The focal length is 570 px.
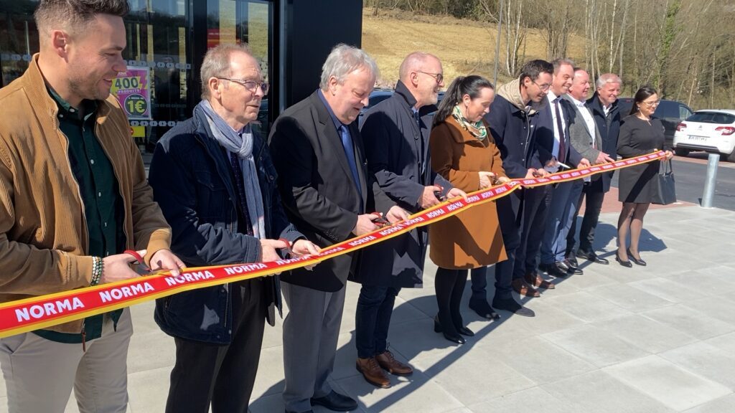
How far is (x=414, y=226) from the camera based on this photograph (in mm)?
3414

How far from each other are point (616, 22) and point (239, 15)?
34.4 m

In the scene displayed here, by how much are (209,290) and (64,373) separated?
602 millimetres

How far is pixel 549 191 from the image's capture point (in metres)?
5.69

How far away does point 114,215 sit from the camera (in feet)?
7.11

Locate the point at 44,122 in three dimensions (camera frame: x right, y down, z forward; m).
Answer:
(-1.06, -0.27, 1.87)

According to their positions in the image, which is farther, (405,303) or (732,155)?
(732,155)

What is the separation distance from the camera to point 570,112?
6102 mm

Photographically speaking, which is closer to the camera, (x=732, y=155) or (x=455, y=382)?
(x=455, y=382)

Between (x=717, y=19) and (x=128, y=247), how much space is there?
3662 cm

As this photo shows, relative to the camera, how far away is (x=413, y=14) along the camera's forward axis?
6384cm

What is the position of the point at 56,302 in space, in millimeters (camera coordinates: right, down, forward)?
(-974, 300, 1785)

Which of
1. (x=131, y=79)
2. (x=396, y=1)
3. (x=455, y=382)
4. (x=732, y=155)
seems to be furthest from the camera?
(x=396, y=1)

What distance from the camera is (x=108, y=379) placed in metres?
2.29

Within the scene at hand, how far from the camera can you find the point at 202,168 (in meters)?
2.40

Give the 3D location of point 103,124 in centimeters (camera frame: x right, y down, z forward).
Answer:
(-98, -30, 211)

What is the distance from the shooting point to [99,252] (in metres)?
2.09

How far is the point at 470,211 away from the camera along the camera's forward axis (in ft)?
14.4

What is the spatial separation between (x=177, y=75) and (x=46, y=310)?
4.68 meters

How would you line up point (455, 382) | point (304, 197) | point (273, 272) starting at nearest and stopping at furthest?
point (273, 272)
point (304, 197)
point (455, 382)

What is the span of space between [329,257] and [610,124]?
5.07 m

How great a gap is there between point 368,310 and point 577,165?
10.7 ft
